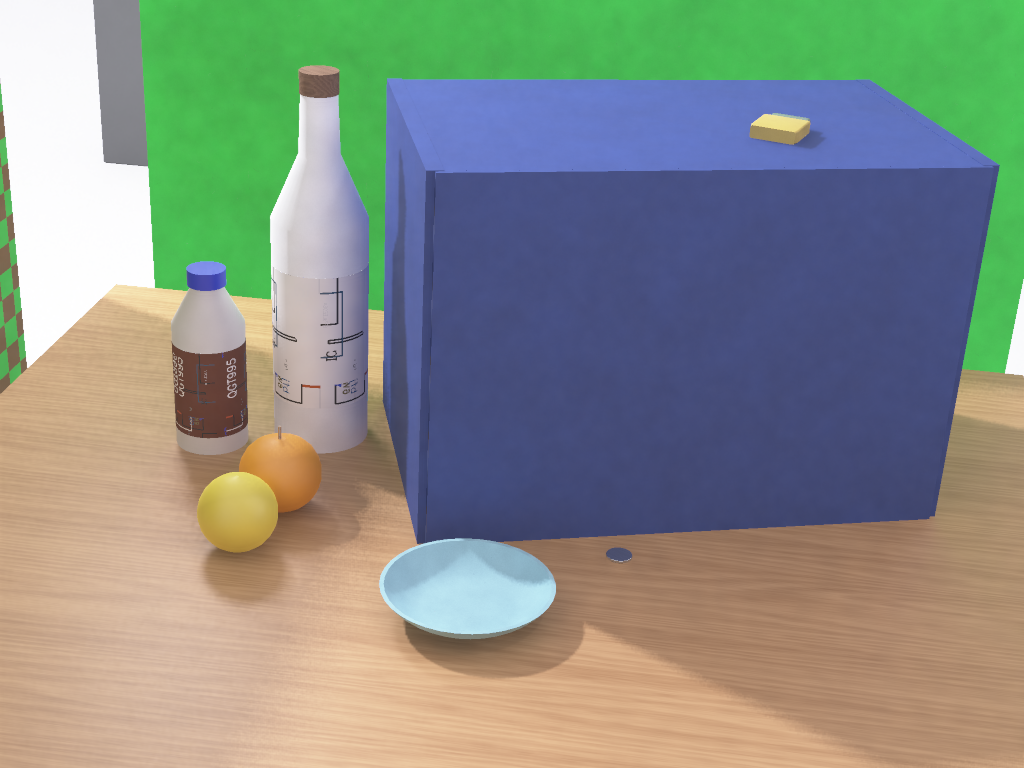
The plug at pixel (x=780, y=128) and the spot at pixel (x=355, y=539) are forty-two centimetres apart.
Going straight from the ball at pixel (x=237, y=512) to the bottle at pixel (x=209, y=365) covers seventeen centimetres.
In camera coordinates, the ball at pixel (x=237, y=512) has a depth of one hundred eight centimetres.
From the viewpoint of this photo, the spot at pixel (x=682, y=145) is one hundred nine centimetres away.
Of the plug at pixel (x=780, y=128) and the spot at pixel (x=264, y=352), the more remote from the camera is the spot at pixel (x=264, y=352).
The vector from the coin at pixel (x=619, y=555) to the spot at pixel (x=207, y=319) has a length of thirty-six centimetres.
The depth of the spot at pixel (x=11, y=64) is four hundred seventy-eight centimetres.
